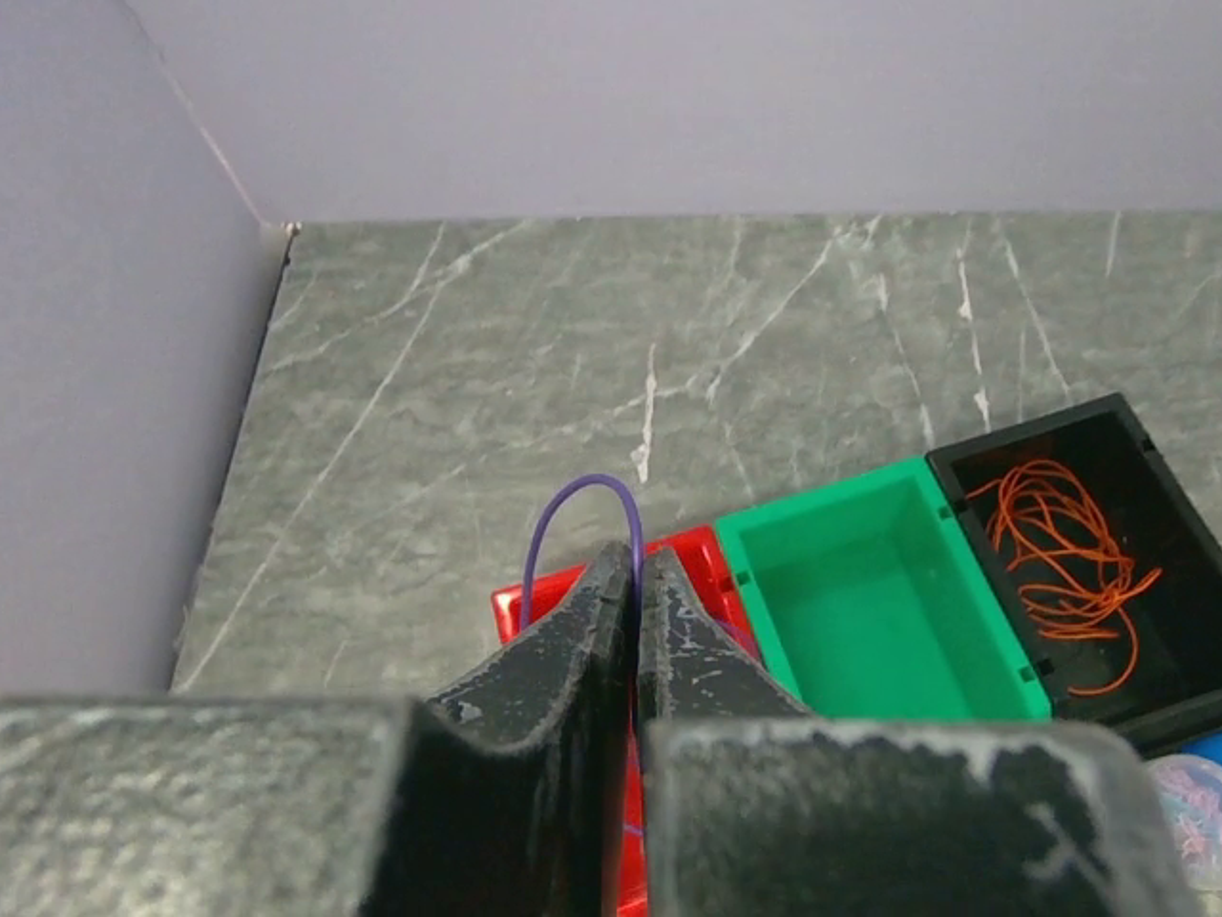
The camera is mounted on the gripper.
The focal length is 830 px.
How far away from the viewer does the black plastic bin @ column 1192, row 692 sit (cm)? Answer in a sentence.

Measured from the camera, the black plastic bin @ column 1192, row 692 is 45.3 cm away.

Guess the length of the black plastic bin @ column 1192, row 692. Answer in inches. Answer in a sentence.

The length of the black plastic bin @ column 1192, row 692 is about 7.1 in.

